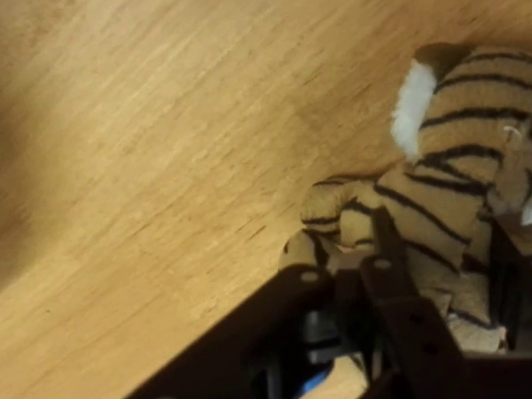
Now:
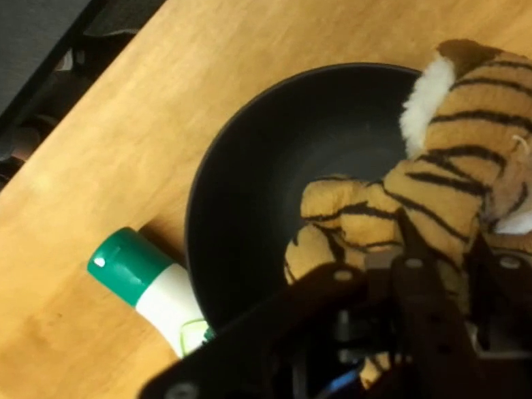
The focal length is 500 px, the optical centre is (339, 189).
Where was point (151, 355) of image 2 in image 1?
out of view
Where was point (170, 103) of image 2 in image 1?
out of view
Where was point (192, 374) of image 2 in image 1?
on the gripper
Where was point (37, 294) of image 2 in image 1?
out of view
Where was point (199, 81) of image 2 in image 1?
out of view
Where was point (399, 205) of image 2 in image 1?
moved
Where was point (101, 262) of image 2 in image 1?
out of view
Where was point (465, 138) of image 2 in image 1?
moved
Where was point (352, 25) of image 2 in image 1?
out of view
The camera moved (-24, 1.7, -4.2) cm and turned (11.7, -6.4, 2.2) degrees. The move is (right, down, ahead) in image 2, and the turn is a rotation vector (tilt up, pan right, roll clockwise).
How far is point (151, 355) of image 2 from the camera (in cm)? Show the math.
In image 1: out of view, so can't triangulate
Estimated depth ≈ 34.0 cm
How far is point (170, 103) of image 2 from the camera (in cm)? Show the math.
In image 1: out of view, so can't triangulate
Estimated depth ≈ 30.5 cm
